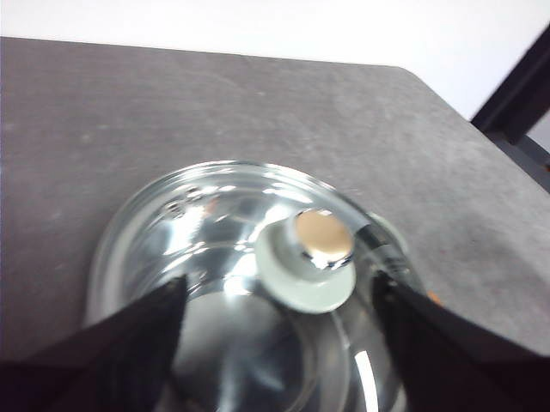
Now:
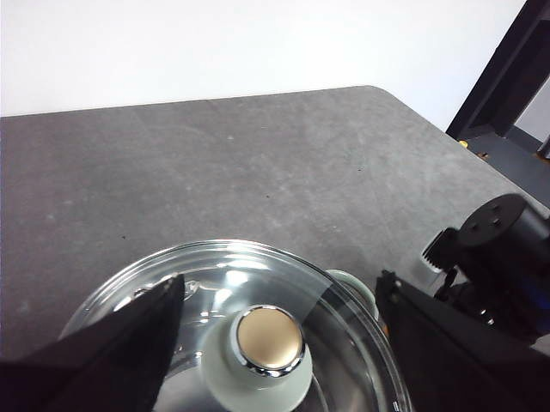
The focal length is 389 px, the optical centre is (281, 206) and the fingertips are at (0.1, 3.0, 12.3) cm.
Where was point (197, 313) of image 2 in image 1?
[223, 241]
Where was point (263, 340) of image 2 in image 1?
[318, 235]
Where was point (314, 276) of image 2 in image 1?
[351, 214]
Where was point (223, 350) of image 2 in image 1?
[275, 247]
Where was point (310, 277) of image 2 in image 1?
[347, 215]
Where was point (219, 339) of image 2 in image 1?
[272, 236]
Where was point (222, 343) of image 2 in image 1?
[274, 240]
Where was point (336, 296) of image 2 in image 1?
[371, 236]
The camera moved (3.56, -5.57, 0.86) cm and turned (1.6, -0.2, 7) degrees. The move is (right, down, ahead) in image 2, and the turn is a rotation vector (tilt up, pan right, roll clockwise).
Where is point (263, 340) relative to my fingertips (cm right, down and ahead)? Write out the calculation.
In image 1: (318, 235)
Lens distortion: small
Without the rotation = (318, 235) rotated by (-1.6, 0.2, -7) degrees = (323, 241)
Shift in y = 241 − 340 = -99 px
Pixels from centre = 241 − 206 = 35 px
Depth = (focal length × move down − pixels from centre × move ahead) / shift = (389 × (-5.57) − 35 × 0.86) / (-99) = (-2166.73 − 30.1) / (-99) = -2196.83 / (-99) = 22.2 cm
Right of the camera = (x − centre x) × depth / focal length = (263 − 281) × 22.2 / 389 = -1.0 cm
Down from the camera = (y − centre y) × depth / focal length = (340 − 206) × 22.2 / 389 = 7.6 cm
From the fingertips = (right, down, depth) − fingertips = (-1.0, 7.6, 22.2) − (0.1, 3.0, 12.3) = (-1.1, 4.6, 9.9) cm
Would the fingertips close on that exact spot? no
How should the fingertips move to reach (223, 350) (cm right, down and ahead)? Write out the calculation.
In image 1: (275, 247)
Lens distortion: small
Without the rotation = (275, 247) rotated by (-1.6, 0.2, -7) degrees = (282, 258)
Shift in y = 258 − 350 = -92 px
Pixels from centre = 258 − 206 = 52 px
Depth = (focal length × move down − pixels from centre × move ahead) / shift = (389 × (-5.57) − 52 × 0.86) / (-92) = (-2166.73 − 44.72) / (-92) = -2211.45 / (-92) = 24.0 cm
Right of the camera = (x − centre x) × depth / focal length = (223 − 281) × 24.0 / 389 = -3.6 cm
Down from the camera = (y − centre y) × depth / focal length = (350 − 206) × 24.0 / 389 = 8.9 cm
From the fingertips = (right, down, depth) − fingertips = (-3.6, 8.9, 24.0) − (0.1, 3.0, 12.3) = (-3.7, 5.9, 11.7) cm
Would the fingertips close on that exact spot? no
